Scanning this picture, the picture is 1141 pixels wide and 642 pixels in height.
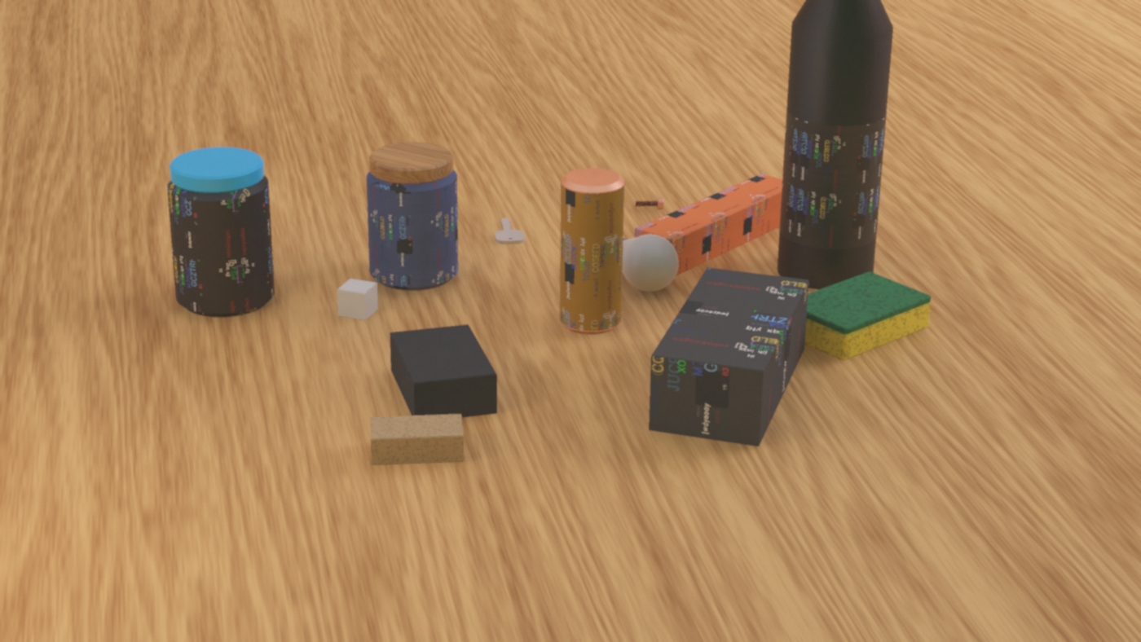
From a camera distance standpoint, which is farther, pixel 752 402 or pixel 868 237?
pixel 868 237

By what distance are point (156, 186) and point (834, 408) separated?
79.4cm

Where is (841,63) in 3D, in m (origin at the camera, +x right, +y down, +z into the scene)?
(0.232, -0.221, 1.670)

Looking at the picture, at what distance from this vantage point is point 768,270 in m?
1.80

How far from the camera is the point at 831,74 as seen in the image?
167.5cm

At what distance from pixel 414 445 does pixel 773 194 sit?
0.57m

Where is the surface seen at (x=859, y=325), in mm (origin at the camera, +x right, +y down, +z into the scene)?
(239, 4, 1616)

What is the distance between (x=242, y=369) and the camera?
1.59 metres

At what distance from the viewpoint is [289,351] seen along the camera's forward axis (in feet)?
5.33

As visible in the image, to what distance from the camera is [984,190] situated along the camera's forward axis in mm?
1999

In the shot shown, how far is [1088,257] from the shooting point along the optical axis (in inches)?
72.21

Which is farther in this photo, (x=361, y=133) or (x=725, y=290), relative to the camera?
(x=361, y=133)

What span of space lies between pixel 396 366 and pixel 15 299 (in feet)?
1.26

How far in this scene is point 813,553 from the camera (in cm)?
133.7

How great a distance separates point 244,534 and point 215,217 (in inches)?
15.01

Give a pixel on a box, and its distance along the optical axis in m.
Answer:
(720, 221), 1.812 m

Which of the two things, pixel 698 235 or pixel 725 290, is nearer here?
pixel 725 290

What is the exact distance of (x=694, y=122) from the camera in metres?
2.19
